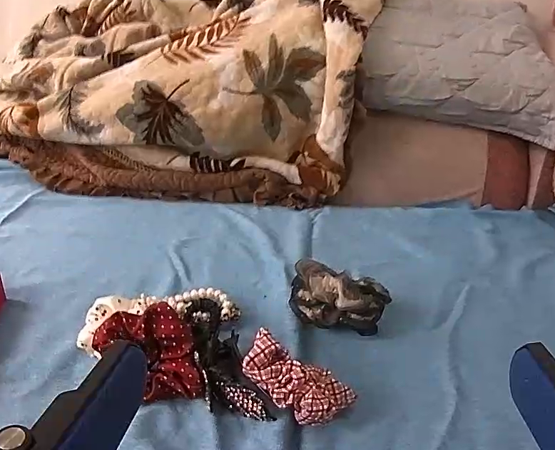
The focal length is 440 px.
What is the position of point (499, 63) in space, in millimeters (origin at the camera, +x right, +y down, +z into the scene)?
(371, -278, 639)

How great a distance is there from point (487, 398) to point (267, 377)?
19.8 cm

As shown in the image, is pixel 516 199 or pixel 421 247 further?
pixel 516 199

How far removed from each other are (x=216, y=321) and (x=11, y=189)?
1.733 ft

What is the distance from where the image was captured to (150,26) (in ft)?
2.501

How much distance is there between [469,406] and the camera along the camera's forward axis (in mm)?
328

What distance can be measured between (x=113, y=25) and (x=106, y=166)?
0.372m

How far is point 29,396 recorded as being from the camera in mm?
319

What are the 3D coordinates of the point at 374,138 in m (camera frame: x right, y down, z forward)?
(0.156, -0.142, 0.693)

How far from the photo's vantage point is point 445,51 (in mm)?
649

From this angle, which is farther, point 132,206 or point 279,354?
point 132,206

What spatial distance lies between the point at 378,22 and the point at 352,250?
0.409m

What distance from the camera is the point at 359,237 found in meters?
0.600

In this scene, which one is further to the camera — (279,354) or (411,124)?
(411,124)

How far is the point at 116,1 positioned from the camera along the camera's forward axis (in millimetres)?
829

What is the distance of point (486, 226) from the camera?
0.635 metres

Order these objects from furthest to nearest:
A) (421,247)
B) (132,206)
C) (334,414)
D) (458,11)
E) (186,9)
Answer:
(186,9) → (458,11) → (132,206) → (421,247) → (334,414)

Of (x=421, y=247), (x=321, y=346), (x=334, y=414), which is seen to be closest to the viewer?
(x=334, y=414)

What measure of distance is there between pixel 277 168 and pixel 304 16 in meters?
0.258

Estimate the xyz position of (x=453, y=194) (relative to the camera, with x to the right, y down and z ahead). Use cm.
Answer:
(30.2, -5.3, 71.0)

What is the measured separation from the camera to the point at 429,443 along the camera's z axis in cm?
29.7

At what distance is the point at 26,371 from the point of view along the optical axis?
1.133ft

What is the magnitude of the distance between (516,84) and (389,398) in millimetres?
559
